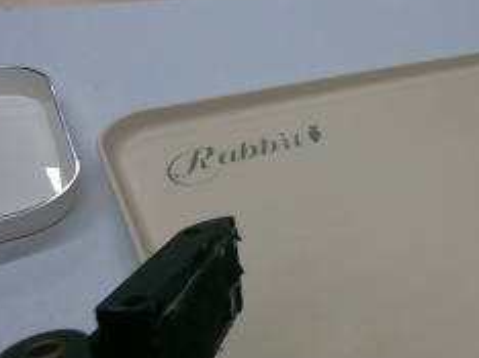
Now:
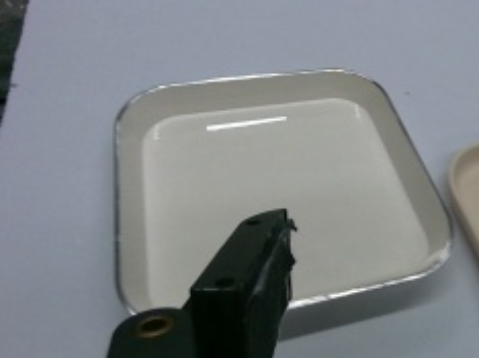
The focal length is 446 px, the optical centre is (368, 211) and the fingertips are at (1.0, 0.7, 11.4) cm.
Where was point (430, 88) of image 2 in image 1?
[121, 80]
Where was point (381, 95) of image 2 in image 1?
[45, 82]
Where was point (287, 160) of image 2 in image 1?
out of view
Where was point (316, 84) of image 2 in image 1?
out of view
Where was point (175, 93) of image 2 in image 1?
out of view
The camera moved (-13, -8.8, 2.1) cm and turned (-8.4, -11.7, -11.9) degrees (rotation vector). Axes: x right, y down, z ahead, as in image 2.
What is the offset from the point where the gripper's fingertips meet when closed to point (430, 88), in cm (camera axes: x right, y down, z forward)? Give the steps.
In image 1: (121, 80)
Lens distortion: small
Corrected for the turn = (121, 80) rotated by (8.4, 11.7, 11.9) degrees = (255, -19)
Shift in x = 255 - 430 = -175 px
Pixels from centre = 255 - 368 = -113 px
Depth = (focal length * move right - pixels from centre * move ahead) / shift = (446 * (-13) - (-113) * 2.1) / (-175) = (-5798 - (-237.3)) / (-175) = -5560.7 / (-175) = 31.8 cm
Right of the camera = (x - centre x) * depth / focal length = (430 - 368) * 31.8 / 446 = 4.4 cm
Down from the camera = (y - centre y) * depth / focal length = (88 - 211) * 31.8 / 446 = -8.8 cm
Offset = (right, down, depth) - fingertips = (4.4, -8.8, 31.8) - (1.0, 0.7, 11.4) = (3.4, -9.5, 20.4) cm
Between the fingers? no
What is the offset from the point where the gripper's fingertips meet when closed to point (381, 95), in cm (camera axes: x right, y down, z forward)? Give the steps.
In image 1: (45, 82)
Lens distortion: small
Corrected for the turn = (45, 82) rotated by (8.4, 11.7, 11.9) degrees = (189, -26)
Shift in x = 189 - 381 = -192 px
Pixels from centre = 189 - 368 = -179 px
Depth = (focal length * move right - pixels from centre * move ahead) / shift = (446 * (-13) - (-179) * 2.1) / (-192) = (-5798 - (-375.9)) / (-192) = -5422.1 / (-192) = 28.2 cm
Right of the camera = (x - centre x) * depth / focal length = (381 - 368) * 28.2 / 446 = 0.8 cm
Down from the camera = (y - centre y) * depth / focal length = (95 - 211) * 28.2 / 446 = -7.3 cm
Offset = (right, down, depth) - fingertips = (0.8, -7.3, 28.2) - (1.0, 0.7, 11.4) = (-0.2, -8.0, 16.8) cm
Between the fingers? no
